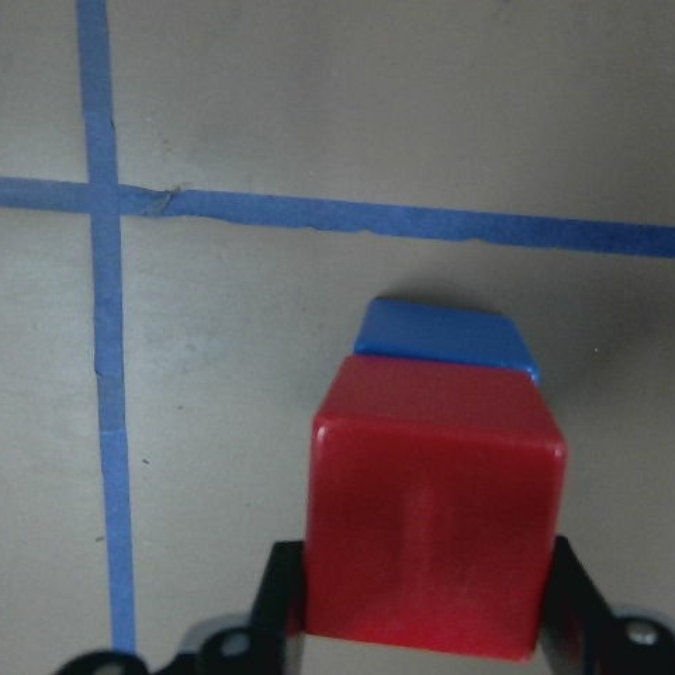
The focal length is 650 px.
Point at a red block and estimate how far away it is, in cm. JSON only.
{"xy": [436, 506], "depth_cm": 12.9}
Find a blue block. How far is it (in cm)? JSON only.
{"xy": [445, 333], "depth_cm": 18.9}
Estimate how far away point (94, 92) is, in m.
0.206
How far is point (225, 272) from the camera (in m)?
0.220
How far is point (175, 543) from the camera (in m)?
0.253
